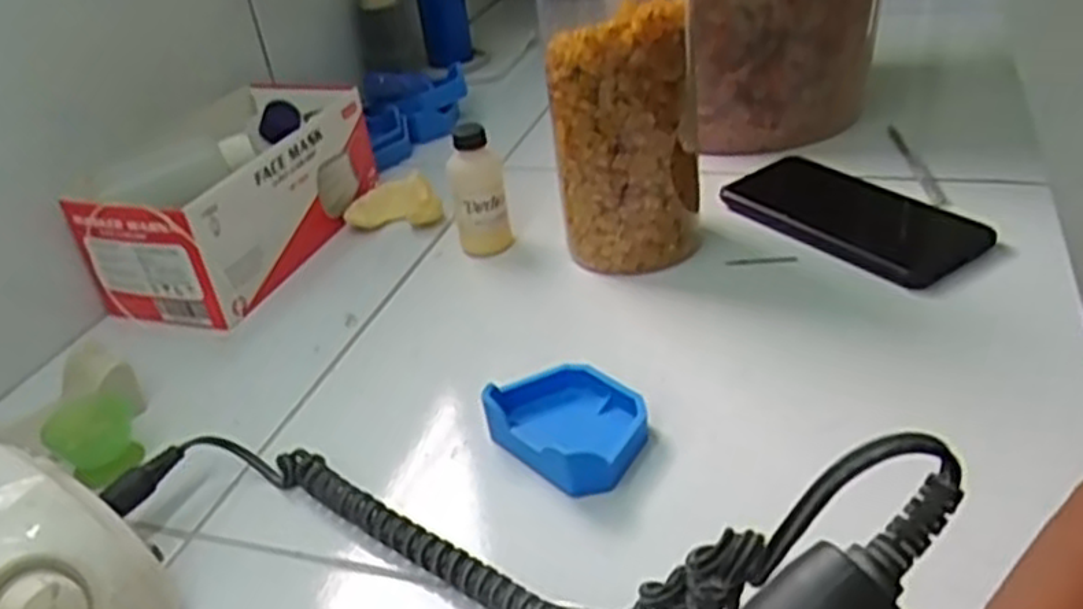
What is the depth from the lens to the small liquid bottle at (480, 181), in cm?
59.9
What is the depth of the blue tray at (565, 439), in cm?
43.8
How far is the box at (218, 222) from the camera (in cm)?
63.6
